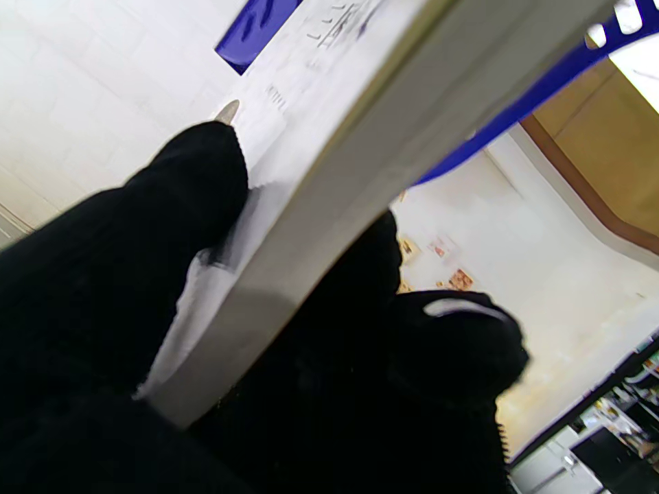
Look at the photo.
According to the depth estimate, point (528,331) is 74cm from the camera.
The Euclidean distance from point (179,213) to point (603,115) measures 80cm.
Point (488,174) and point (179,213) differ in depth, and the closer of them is point (179,213).
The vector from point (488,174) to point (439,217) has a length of 10cm.
